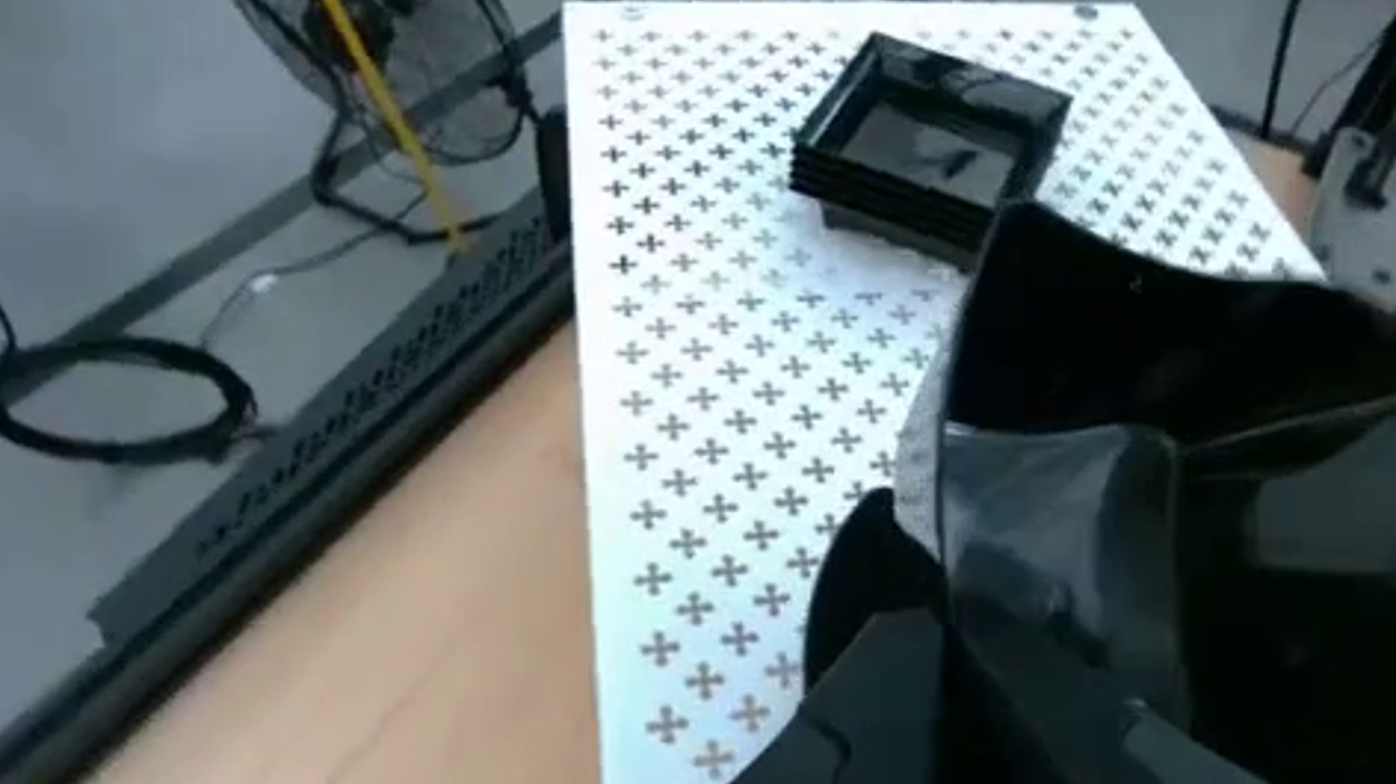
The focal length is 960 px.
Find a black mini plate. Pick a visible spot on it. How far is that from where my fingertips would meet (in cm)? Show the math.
Where the fingertips would meet: at (930, 624), depth ≈ 11.0 cm
Black mini plate: at (930, 131), depth ≈ 26.7 cm
Forward = object depth - fingertip depth = 26.7 - 11.0 = 15.7 cm
Right of the fingertips ≈ 1.5 cm
Down from the fingertips ≈ -11.0 cm
Straight-line distance = √(forward² + right² + down²) = √(15.7² + 1.5² + (-11.0)²) = 19.2 cm
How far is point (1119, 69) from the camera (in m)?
0.334
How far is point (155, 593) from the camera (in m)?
0.314
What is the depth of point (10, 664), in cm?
113.4
